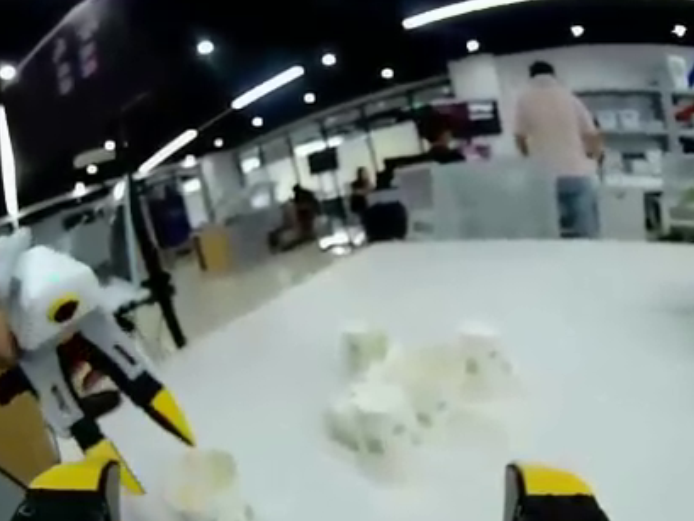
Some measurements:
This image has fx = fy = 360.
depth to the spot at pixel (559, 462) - 25.8cm
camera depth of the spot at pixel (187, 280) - 536.5cm
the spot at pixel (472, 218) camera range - 117.4cm
